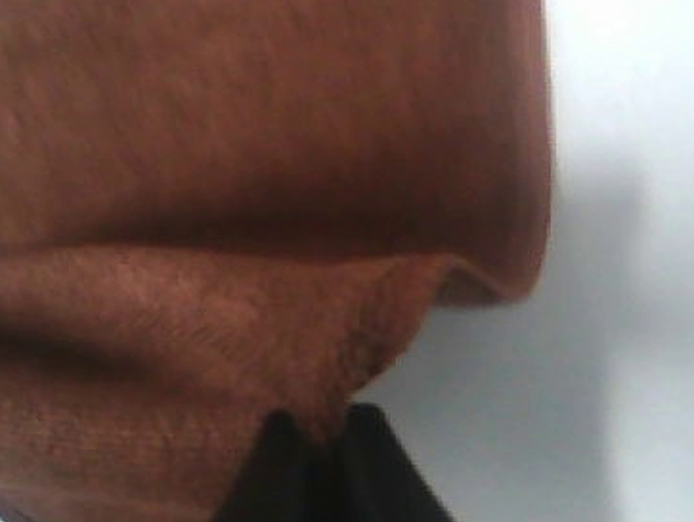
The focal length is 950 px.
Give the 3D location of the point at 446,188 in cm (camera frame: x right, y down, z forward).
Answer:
(1.7, -1.2, 16.0)

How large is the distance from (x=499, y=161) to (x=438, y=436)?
0.179 ft

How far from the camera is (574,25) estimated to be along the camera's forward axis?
0.15 metres

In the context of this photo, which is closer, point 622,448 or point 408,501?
point 408,501

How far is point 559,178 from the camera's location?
15.4cm

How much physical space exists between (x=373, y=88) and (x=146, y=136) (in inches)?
1.87

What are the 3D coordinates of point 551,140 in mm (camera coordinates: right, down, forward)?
(32, -19, 151)

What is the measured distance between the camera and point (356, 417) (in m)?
0.11

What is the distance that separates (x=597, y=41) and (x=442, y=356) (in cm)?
6.1

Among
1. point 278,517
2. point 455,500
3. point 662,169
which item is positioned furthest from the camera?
point 455,500

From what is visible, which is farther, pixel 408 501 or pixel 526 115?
pixel 526 115

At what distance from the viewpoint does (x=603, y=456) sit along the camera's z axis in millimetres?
163

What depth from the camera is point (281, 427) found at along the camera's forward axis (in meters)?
0.11

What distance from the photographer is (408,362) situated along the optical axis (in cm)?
17.7

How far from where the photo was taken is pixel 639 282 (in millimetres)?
152

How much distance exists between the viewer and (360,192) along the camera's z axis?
166 mm

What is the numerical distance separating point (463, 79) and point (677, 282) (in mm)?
46

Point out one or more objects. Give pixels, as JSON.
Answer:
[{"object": "towel", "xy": [83, 56]}]
